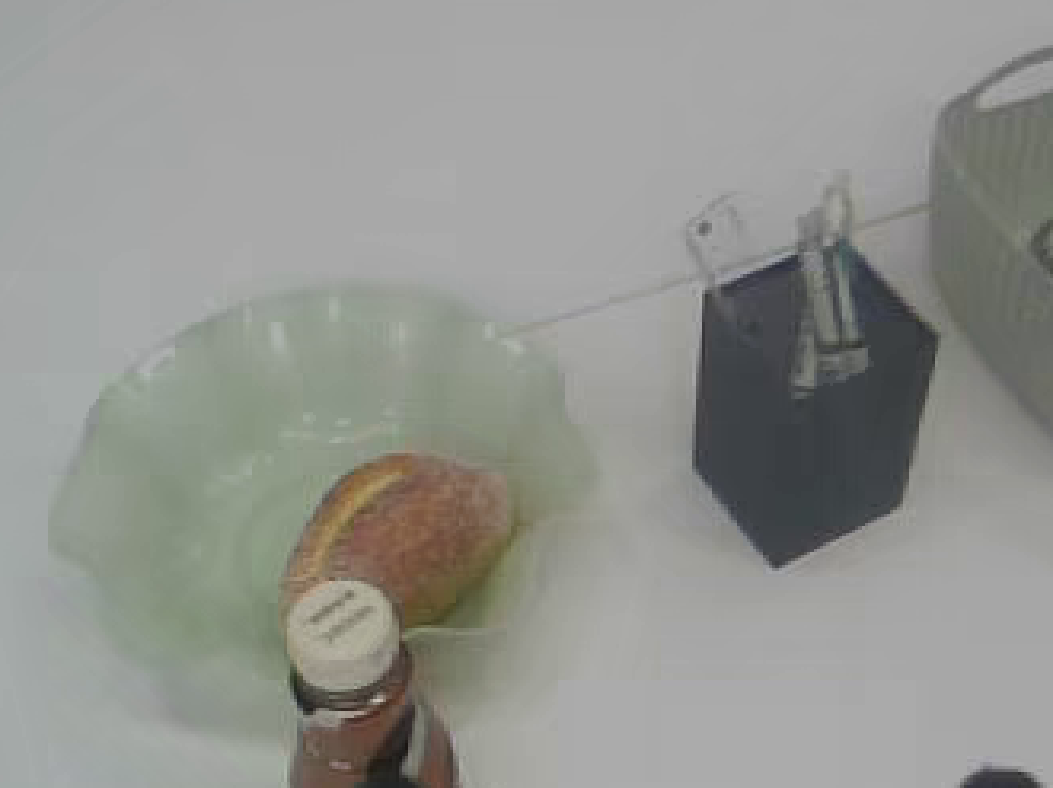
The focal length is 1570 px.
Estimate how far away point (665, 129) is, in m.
0.878
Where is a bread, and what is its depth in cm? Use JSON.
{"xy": [410, 537], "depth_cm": 60.8}
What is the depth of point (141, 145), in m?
0.861
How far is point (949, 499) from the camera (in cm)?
71.3
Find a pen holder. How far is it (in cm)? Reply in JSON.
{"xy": [818, 416], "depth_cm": 62.3}
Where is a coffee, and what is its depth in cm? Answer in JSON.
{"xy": [378, 754], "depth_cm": 48.9}
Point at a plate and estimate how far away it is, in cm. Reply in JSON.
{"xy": [167, 512], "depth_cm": 66.7}
